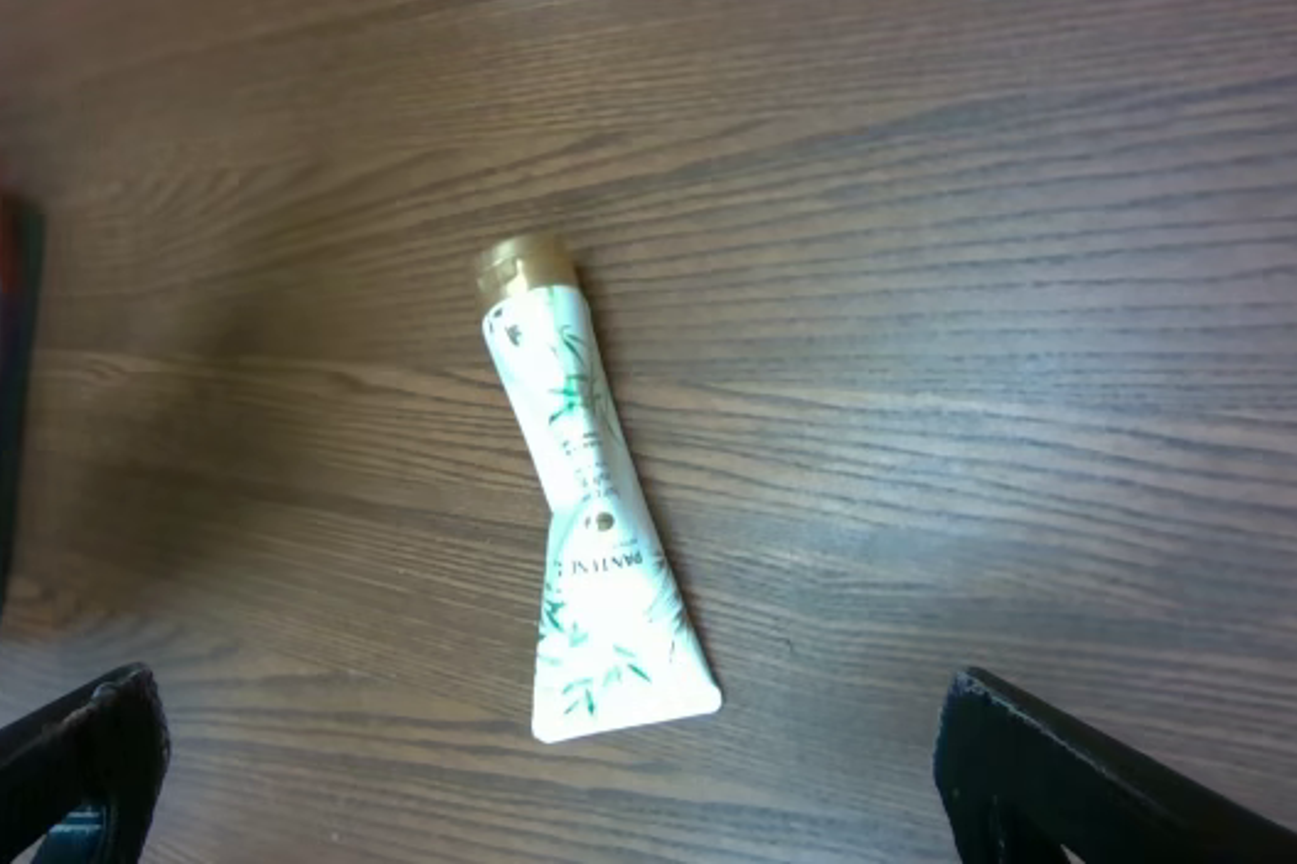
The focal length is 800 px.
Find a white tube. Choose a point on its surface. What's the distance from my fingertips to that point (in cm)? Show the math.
Where the fingertips would meet: at (544, 710), depth: about 9.5 cm
White tube: at (621, 663), depth: about 31.8 cm
Forward = object depth - fingertip depth = 31.8 - 9.5 = 22.3 cm
Right of the fingertips: about 3.0 cm
Down from the fingertips: about 6.3 cm
Distance = sqrt(forward^2 + right^2 + down^2) = sqrt(22.3^2 + 3.0^2 + 6.3^2) = 23.4 cm
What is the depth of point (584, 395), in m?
0.329
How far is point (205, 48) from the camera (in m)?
0.534
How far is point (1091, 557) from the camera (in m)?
0.279
